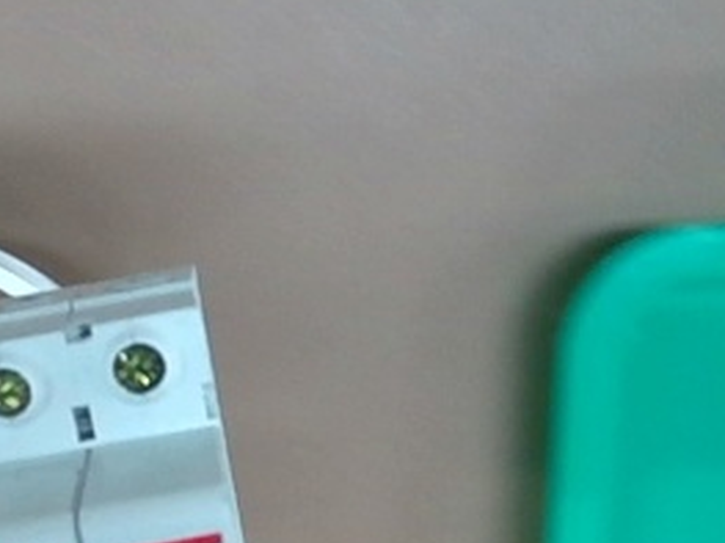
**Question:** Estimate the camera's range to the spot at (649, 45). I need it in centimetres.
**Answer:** Roughly 32.7 centimetres from the viewpoint.

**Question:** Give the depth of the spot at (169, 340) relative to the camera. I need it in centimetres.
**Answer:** Its depth is about 13.7 centimetres.

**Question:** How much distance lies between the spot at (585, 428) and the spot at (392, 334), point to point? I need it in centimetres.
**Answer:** Just about 6.3 centimetres.

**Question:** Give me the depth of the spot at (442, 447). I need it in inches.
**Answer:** The depth is 13.4 inches.

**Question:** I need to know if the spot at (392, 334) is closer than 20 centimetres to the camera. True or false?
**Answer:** false

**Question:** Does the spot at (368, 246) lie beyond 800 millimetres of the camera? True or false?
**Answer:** false

